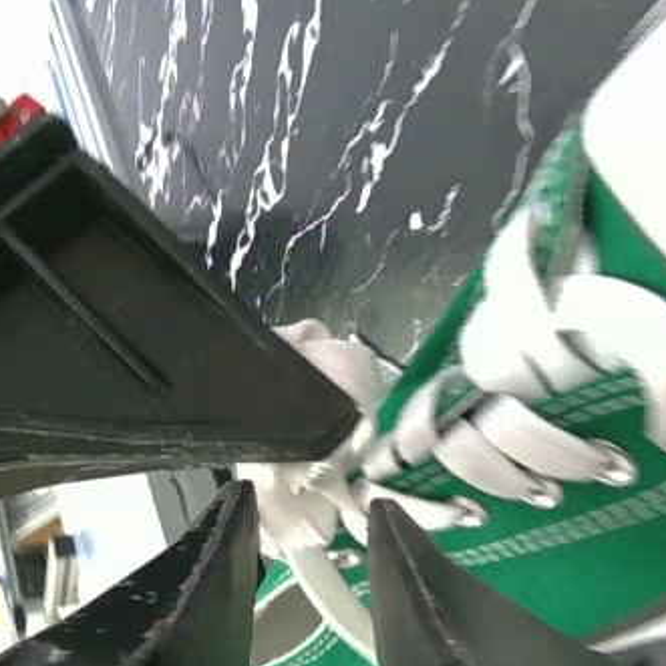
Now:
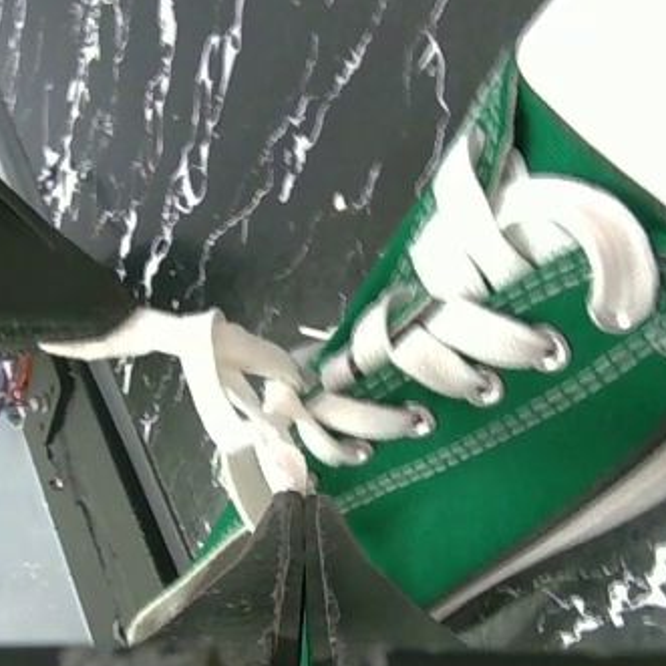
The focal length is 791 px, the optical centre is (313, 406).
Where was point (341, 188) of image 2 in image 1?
[418, 205]
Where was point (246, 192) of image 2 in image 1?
[324, 196]
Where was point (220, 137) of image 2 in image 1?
[299, 134]
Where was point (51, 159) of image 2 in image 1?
[145, 136]
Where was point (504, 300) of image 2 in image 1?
[562, 407]
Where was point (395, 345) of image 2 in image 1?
[442, 438]
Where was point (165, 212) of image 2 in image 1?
[249, 206]
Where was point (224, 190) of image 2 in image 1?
[303, 191]
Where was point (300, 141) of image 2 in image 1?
[377, 148]
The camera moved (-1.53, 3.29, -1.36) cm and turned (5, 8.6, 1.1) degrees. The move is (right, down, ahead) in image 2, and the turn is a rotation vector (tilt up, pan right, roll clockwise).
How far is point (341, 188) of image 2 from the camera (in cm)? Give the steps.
Match in image 1: (418, 205)
Lens distortion: small
Without the rotation = (418, 205) rotated by (-5, -8.6, -1.1) degrees = (295, 278)
Disparity in y = 278 - 188 = 90 px
Pixels from centre = 278 - 406 = -128 px
Depth = (focal length · move down - pixels from centre · move ahead) / disparity = (791 · 3.29 - (-128) · (-1.36)) / 90 = (2602.39 - 174.08) / 90 = 2428.31 / 90 = 27.0 cm
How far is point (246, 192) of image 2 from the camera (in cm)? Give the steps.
Match in image 1: (324, 196)
Lens distortion: small
Without the rotation = (324, 196) rotated by (-5, -8.6, -1.1) degrees = (202, 268)
Disparity in y = 268 - 192 = 76 px
Pixels from centre = 268 - 406 = -138 px
Depth = (focal length · move down - pixels from centre · move ahead) / disparity = (791 · 3.29 - (-138) · (-1.36)) / 76 = (2602.39 - 187.68) / 76 = 2414.71 / 76 = 31.8 cm
